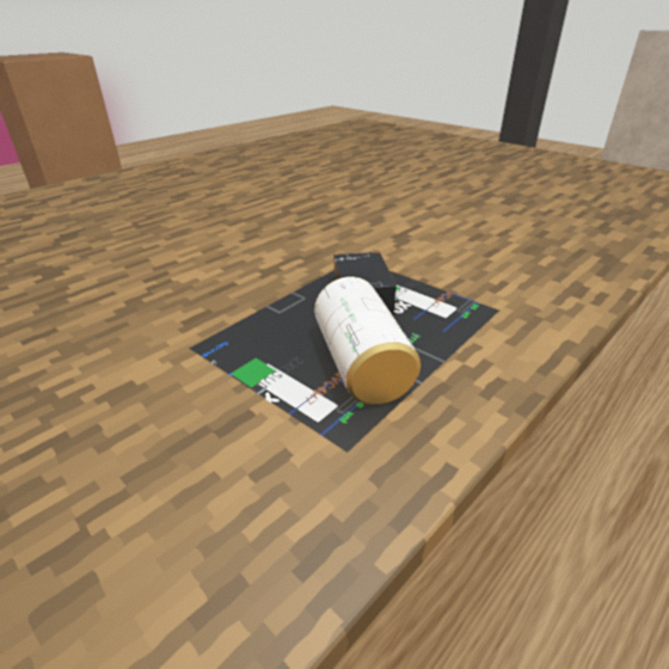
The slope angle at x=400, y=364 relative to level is 90 degrees.
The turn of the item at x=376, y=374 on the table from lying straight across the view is 75 degrees.
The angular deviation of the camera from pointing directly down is 55 degrees.
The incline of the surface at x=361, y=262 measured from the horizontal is 0 degrees.
